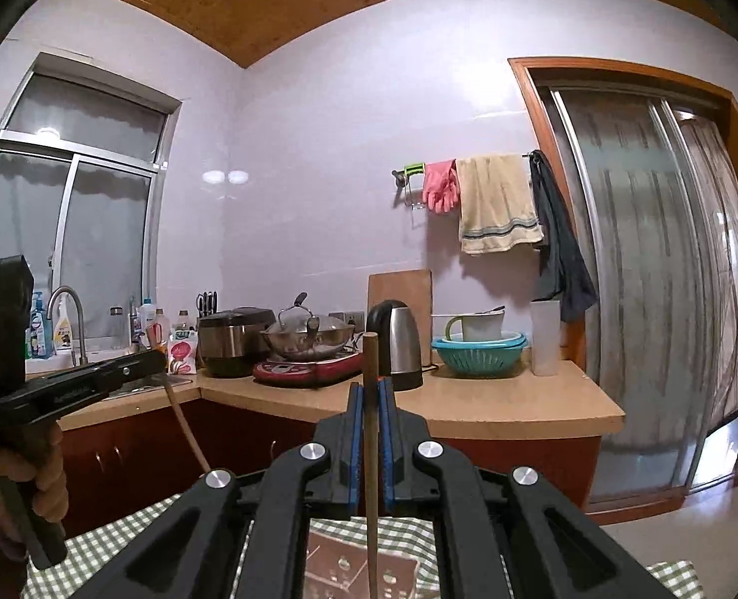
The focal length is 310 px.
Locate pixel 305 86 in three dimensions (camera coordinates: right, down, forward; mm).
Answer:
(-370, -1267, 1460)

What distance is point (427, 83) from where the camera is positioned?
3.787ft

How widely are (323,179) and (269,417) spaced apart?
1.086 meters

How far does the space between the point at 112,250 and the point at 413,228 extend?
1.532 metres

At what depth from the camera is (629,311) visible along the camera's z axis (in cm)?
99.8

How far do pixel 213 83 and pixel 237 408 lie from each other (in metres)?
2.083

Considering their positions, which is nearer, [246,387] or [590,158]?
[246,387]

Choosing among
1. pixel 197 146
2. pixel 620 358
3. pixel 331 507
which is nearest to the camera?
pixel 331 507

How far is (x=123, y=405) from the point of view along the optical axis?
60.1cm

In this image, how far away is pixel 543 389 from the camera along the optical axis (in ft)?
2.061

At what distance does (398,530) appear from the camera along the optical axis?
45.5 centimetres

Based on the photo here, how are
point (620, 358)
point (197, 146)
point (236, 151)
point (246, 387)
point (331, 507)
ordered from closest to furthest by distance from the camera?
point (331, 507), point (246, 387), point (620, 358), point (197, 146), point (236, 151)

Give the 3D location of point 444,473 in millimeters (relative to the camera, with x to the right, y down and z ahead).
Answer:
(18, 42, 64)

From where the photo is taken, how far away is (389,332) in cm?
77.1

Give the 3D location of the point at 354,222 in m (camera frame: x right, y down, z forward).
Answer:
(-0.063, -0.334, 1.294)

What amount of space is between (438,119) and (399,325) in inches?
37.01

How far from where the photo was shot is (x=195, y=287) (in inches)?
58.59

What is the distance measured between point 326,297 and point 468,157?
33.23 inches

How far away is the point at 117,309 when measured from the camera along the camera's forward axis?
106.8cm

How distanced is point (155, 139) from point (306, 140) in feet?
3.284

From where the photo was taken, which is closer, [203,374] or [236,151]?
[203,374]

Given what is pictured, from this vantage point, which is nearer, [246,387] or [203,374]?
[246,387]

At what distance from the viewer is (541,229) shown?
2.857 ft
